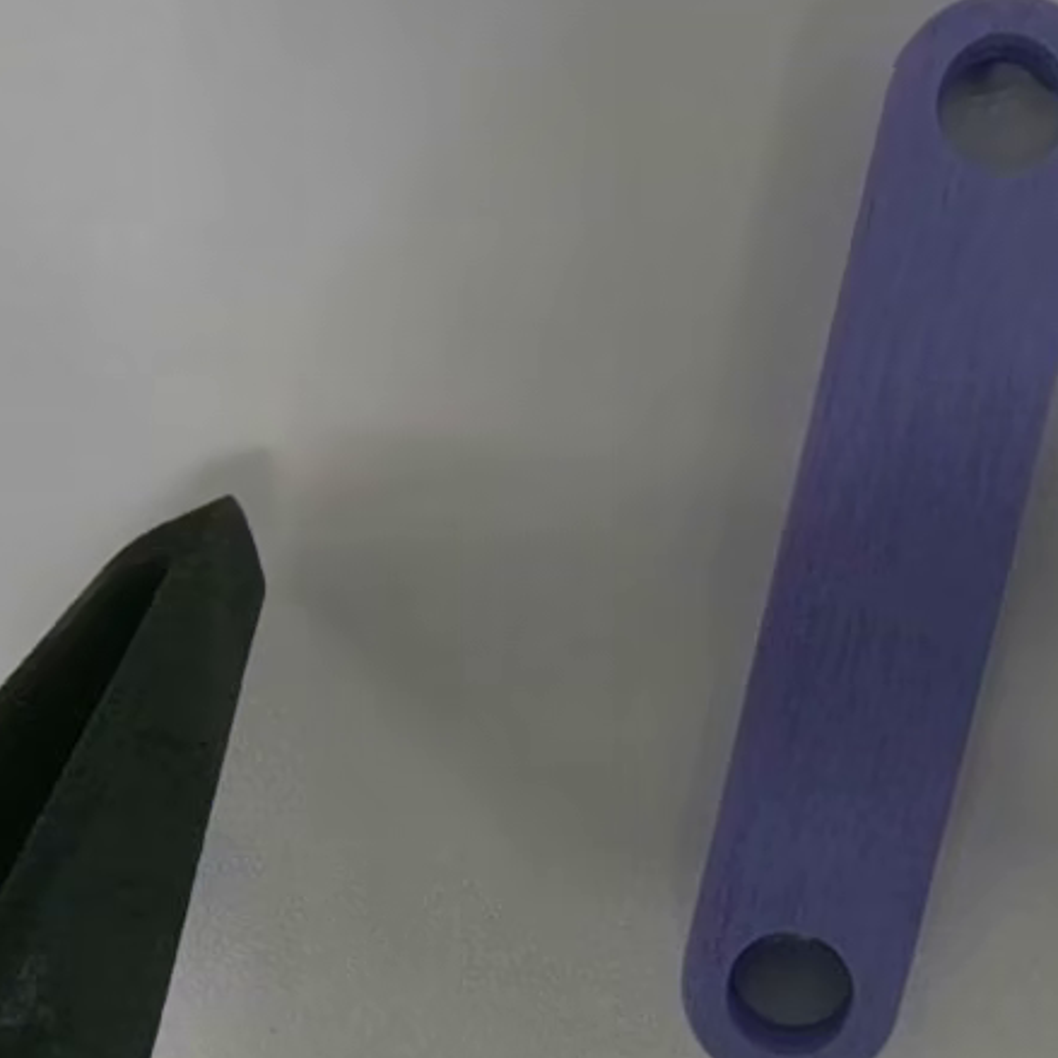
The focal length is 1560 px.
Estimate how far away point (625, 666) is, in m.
0.13
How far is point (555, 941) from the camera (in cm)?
13.3
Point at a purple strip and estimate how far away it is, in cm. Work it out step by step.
Position in the image: (967, 261)
Edge pixels: (789, 515), (1007, 567)
Span in pixels = √((1007 − 789)² + (567 − 515)²) = 224 px
Actual span ≈ 1.8 cm
Distance = focal length × actual span ÷ span in pixels = 1560 × 1.8 ÷ 224 = 12.5 cm
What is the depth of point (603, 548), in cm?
13.1
